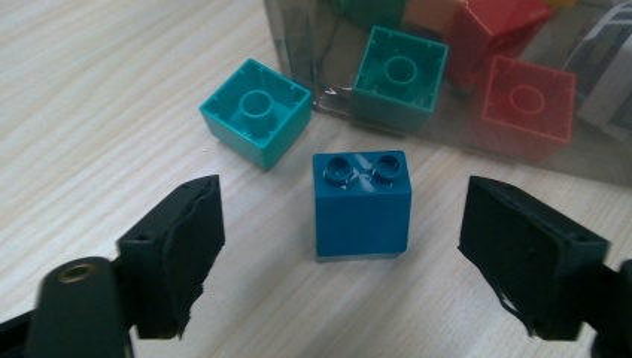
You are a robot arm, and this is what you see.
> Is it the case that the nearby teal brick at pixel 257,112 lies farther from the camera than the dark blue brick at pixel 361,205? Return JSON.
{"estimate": true}
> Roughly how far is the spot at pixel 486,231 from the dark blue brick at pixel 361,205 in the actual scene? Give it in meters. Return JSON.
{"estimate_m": 0.037}
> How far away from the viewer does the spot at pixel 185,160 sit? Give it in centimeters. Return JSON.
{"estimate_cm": 14.1}
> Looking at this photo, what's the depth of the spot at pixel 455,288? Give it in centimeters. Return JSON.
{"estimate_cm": 12.1}
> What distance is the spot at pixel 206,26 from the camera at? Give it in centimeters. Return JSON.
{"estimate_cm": 17.4}
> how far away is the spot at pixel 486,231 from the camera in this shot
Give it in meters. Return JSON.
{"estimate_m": 0.083}
